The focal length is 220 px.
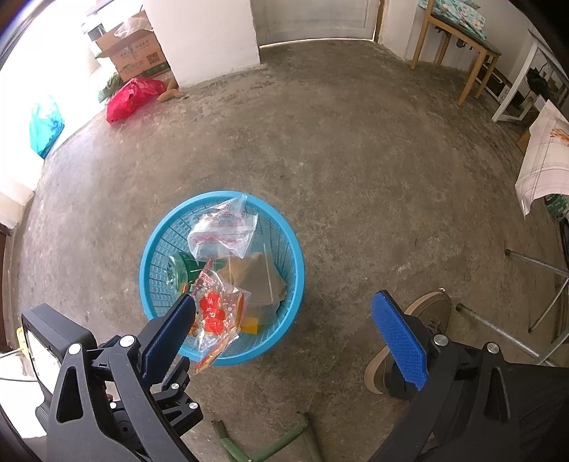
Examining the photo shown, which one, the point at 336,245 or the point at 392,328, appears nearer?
the point at 392,328

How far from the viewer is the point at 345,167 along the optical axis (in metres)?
0.597

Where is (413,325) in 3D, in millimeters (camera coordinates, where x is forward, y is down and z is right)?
(77, 40, 56)

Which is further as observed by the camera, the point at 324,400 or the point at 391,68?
the point at 391,68

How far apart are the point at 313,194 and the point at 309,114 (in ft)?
1.088

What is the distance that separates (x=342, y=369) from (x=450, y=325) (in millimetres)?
326

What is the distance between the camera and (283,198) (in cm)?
57.7

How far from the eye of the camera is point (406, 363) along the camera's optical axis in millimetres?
68

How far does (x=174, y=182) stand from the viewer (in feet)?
2.050

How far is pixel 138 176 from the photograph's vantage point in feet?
2.143

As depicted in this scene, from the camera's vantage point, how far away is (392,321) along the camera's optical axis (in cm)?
8.6

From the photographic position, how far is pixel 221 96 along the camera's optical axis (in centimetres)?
76.1

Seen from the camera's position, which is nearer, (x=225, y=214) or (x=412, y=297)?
(x=225, y=214)

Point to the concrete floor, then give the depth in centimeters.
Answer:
(355, 177), 58.4 centimeters

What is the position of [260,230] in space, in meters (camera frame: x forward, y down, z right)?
(0.382, -0.006, -0.040)

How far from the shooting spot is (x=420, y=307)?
42.6cm

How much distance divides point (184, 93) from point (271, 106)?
1.567ft

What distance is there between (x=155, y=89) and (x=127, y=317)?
105.9 centimetres
